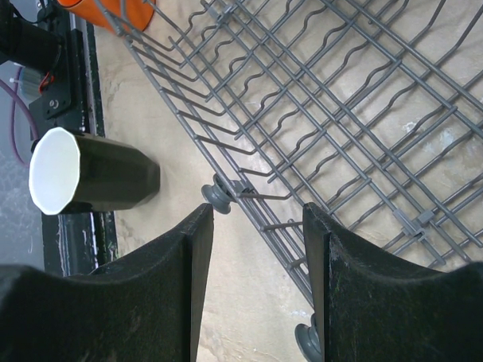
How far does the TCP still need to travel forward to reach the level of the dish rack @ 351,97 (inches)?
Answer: 5.9 in.
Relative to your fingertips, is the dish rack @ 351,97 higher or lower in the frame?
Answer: Higher.
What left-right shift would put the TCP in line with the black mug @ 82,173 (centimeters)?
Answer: Left: 15.9 cm.
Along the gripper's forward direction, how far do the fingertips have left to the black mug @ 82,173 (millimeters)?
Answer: 96 mm.
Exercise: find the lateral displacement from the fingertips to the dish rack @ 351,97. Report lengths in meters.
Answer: Right: 0.084 m.
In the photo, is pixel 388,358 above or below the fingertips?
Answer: Below.
